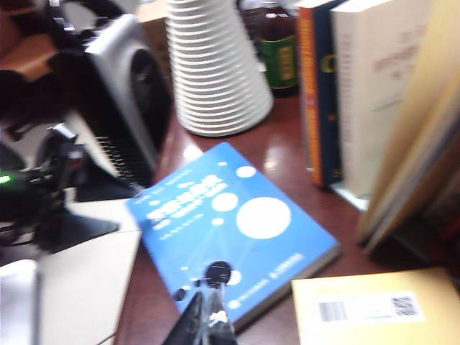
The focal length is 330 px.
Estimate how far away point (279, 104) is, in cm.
56.7
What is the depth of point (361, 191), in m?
0.38
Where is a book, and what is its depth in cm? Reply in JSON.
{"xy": [216, 213], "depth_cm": 41.1}
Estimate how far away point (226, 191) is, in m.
0.43
